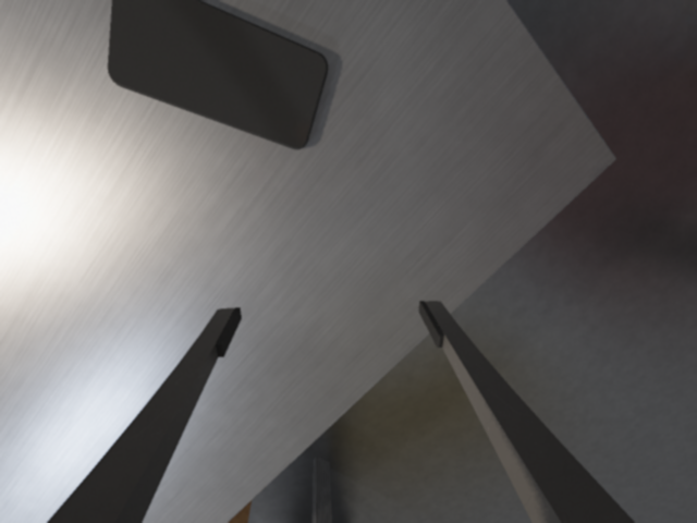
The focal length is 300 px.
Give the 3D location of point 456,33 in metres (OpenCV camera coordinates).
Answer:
(0.081, -0.171, 0.229)

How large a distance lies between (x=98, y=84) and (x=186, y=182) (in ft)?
0.28

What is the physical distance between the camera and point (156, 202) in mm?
254

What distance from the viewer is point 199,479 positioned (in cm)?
38.3

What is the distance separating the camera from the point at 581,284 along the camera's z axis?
1445 millimetres

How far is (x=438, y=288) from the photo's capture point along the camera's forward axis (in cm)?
31.1

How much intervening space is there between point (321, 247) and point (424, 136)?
130 millimetres

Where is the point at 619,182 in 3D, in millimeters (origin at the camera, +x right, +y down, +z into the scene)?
(1125, -328, 1268)

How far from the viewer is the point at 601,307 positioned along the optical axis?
4.950ft

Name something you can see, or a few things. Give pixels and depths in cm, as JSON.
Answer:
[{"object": "phone", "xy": [217, 67], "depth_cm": 21.6}]

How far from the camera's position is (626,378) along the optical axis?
171.7 centimetres

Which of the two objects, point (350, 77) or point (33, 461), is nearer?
point (350, 77)

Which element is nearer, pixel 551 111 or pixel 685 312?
pixel 551 111

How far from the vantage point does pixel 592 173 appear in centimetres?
28.0

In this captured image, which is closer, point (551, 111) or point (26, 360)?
point (551, 111)

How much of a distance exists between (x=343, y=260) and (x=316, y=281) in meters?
0.03

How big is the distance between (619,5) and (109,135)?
155.5 centimetres

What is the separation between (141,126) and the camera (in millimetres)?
232
